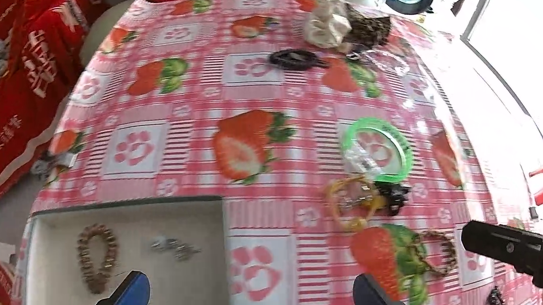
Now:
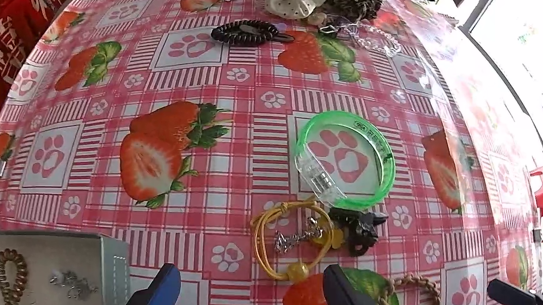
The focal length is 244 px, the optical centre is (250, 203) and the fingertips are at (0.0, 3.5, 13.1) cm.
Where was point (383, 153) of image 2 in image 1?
[403, 147]
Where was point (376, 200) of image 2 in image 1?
[400, 178]
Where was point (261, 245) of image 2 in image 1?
[333, 207]
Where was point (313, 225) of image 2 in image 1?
[364, 193]
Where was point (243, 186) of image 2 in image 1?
[312, 169]
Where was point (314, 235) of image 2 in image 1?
[367, 199]
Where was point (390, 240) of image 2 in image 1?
[414, 206]
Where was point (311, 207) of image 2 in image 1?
[362, 181]
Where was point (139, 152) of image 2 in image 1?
[229, 145]
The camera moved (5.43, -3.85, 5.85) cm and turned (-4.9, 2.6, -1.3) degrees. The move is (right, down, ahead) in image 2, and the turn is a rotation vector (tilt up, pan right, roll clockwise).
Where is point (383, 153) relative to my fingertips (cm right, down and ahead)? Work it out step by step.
In image 1: (403, 147)
Lens distortion: too large to triangulate
Depth by eye ≈ 16.5 cm
Right of the camera ≈ 10.2 cm
Down from the camera ≈ -3.9 cm
Offset = (right, down, depth) - fingertips = (10.2, -3.9, 16.5) - (0.0, 3.5, 13.1) = (10.2, -7.4, 3.4) cm
Is that point where the fingertips would close? no
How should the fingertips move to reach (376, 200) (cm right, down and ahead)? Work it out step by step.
In image 1: (400, 178)
Lens distortion: too large to triangulate
Depth by eye ≈ 14.9 cm
Right of the camera ≈ 8.5 cm
Down from the camera ≈ -0.2 cm
Offset = (right, down, depth) - fingertips = (8.5, -0.2, 14.9) - (0.0, 3.5, 13.1) = (8.5, -3.7, 1.8) cm
Is that point where the fingertips would close? no
